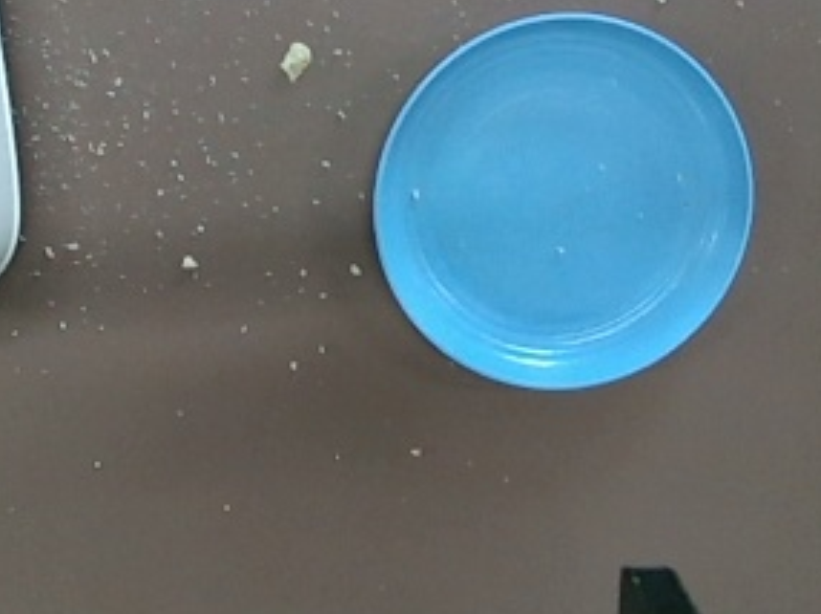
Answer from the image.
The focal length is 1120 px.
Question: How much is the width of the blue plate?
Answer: 8 inches

